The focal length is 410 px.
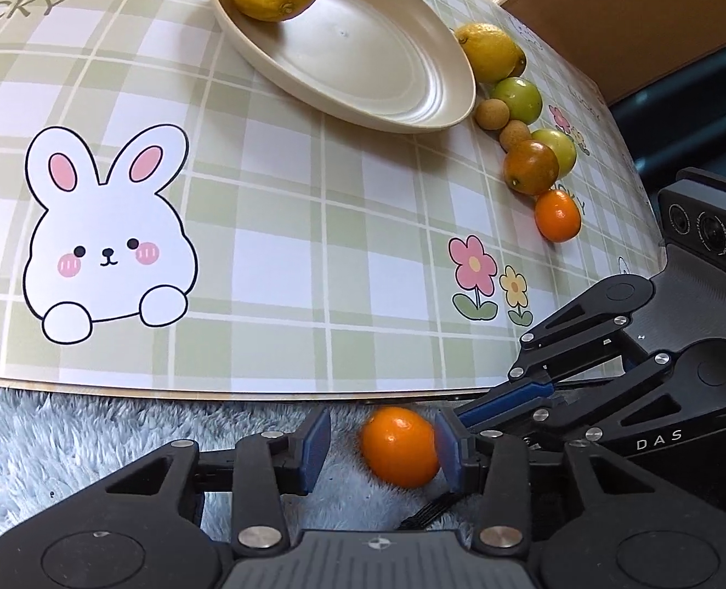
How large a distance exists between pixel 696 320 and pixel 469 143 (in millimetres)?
196

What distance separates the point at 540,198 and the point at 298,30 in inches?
8.32

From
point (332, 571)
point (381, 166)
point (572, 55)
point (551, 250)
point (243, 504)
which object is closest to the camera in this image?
point (332, 571)

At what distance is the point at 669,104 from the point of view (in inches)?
22.99

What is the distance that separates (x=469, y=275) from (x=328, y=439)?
0.454 ft

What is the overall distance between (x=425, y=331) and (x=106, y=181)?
0.163 m

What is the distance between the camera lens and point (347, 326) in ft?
0.584

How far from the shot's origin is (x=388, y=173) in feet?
0.726

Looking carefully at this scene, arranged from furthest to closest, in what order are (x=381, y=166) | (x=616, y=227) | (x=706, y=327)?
(x=616, y=227), (x=381, y=166), (x=706, y=327)

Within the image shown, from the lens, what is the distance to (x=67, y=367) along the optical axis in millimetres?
111

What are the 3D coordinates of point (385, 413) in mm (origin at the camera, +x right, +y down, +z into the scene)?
(9, 50, 165)

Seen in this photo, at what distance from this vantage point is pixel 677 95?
1.849 ft

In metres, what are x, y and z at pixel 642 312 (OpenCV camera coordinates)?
(0.145, 0.007, 0.176)

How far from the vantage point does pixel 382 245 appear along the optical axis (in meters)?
0.203

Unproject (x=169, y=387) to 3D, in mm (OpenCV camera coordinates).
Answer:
(-68, 32, 130)

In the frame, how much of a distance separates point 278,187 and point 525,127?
0.218 metres

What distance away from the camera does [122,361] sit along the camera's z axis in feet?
0.403

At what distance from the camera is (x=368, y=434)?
0.162m

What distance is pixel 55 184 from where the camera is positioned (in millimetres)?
122

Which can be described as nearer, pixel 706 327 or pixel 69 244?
pixel 69 244

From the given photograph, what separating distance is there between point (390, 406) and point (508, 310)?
0.108 meters

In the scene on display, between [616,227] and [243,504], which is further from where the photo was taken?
[616,227]

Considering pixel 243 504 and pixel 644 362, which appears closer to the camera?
pixel 243 504
